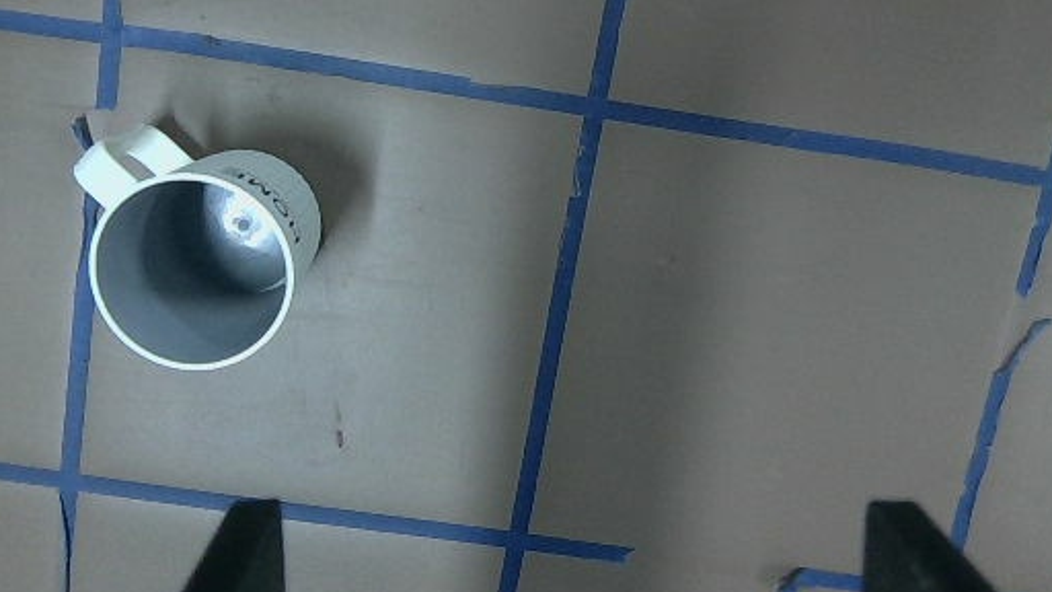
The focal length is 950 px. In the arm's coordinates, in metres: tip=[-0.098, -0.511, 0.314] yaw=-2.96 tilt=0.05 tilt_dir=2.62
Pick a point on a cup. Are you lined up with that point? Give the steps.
Cup: at (202, 249)
Spot straight below the gripper: (498, 202)
Gap right in the picture ~ -0.151 m
Gap up in the picture ~ -0.020 m
Picture right, in the arm's axes = (cos(yaw), sin(yaw)) = (cos(-2.96), sin(-2.96)) = (-0.984, -0.181)
Picture up, in the arm's axes = (-sin(yaw), cos(yaw)) = (0.181, -0.984)
Move = gap right * picture right + gap up * picture up = -0.151 * (-0.984, -0.181) + (-0.020) * (0.181, -0.984) = (0.145, 0.047) m
New position = tip + move = (-0.098, -0.511) + (0.145, 0.047) = (0.047, -0.464) m
Distance to move = sqrt(0.145**2 + 0.047**2) = 0.152 m
Lined up (within 0.02 m)? 0.152 >= 0.02, so no
